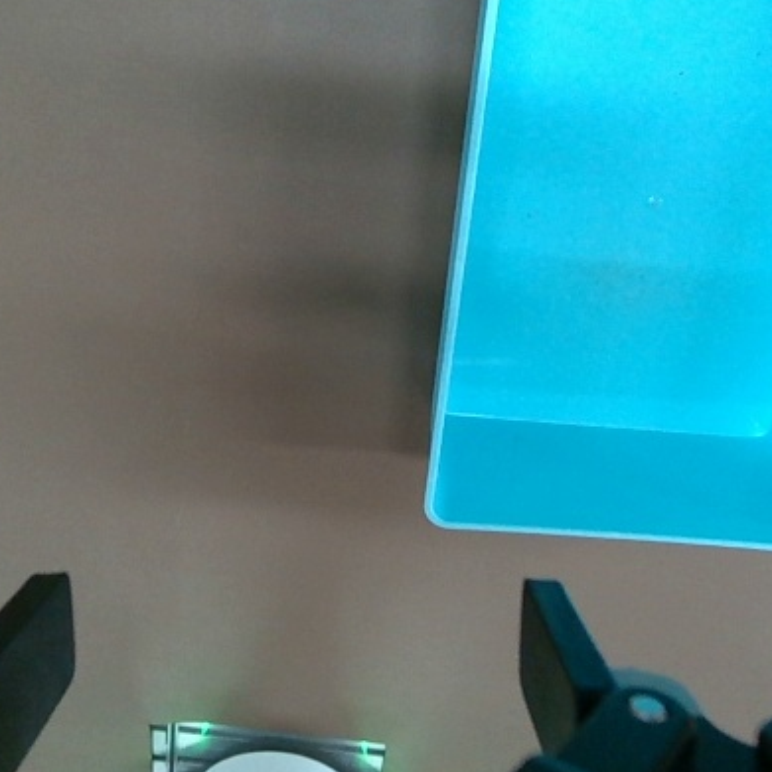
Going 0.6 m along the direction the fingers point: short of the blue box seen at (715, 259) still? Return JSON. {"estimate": false}
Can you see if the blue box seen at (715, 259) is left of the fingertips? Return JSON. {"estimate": false}
